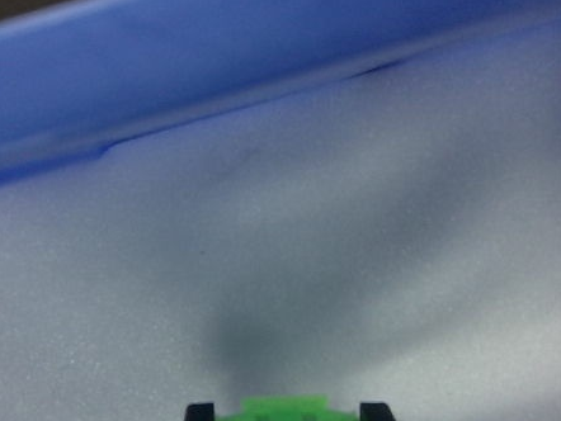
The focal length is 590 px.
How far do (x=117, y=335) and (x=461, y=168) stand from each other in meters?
0.129

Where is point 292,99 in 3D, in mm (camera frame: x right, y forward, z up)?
(4, 189, 36)

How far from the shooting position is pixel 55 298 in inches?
7.69

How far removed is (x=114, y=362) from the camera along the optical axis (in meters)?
0.201

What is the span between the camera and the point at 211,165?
0.191 m

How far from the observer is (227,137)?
0.190m

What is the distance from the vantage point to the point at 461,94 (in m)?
0.194

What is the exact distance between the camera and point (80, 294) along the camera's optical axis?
196 millimetres

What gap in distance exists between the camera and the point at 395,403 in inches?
8.24

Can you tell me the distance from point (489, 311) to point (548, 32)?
0.307ft

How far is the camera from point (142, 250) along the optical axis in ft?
0.639

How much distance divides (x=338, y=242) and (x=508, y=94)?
0.239 ft

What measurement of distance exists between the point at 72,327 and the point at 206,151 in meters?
0.076

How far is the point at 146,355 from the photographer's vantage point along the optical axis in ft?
0.659

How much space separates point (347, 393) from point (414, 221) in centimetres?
6.5

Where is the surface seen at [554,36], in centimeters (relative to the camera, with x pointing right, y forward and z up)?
(8.7, 19.2, 5.5)

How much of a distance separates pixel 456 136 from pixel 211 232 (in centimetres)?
8.7

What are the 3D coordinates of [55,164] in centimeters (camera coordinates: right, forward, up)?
(-7.3, 18.7, 1.5)
